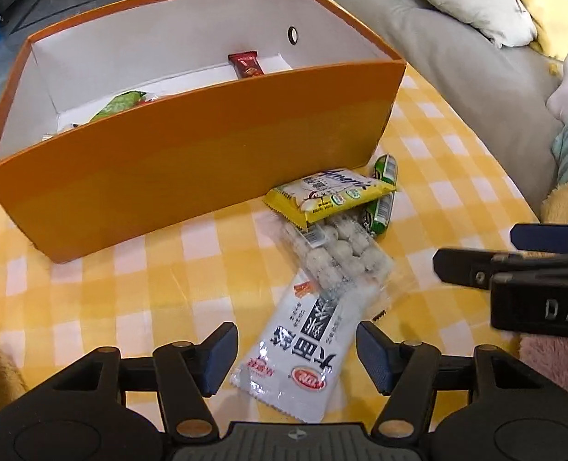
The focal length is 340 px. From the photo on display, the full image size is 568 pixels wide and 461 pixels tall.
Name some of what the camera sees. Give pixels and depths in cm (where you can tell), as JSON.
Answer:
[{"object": "green packet", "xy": [123, 106]}, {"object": "yellow checked tablecloth", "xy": [111, 290], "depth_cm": 22.5}, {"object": "white noodle packet", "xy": [295, 354], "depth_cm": 20.5}, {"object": "red bar", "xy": [246, 65], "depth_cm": 35.8}]

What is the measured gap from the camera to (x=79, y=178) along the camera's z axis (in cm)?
18.0

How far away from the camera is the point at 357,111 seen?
0.788ft

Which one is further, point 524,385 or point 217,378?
point 217,378

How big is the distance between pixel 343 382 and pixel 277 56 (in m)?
0.377

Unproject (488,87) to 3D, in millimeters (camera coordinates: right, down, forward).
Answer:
(349, -253, 478)

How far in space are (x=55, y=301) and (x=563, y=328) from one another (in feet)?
1.000

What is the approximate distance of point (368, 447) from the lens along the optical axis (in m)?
0.052

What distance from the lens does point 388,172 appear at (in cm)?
27.8

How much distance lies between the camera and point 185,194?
0.238 meters

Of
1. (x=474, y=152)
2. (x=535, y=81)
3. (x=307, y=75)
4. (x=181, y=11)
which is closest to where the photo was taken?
(x=307, y=75)

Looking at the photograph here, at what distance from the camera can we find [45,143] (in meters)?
0.149

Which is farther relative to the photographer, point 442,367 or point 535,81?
point 535,81

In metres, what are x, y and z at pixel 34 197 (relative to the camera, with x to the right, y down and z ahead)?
(-0.155, -0.023, 0.171)

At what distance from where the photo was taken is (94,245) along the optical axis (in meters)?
0.234

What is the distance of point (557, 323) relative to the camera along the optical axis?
95 mm

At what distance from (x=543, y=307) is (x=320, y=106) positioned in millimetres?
182

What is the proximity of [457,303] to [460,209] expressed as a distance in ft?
0.314
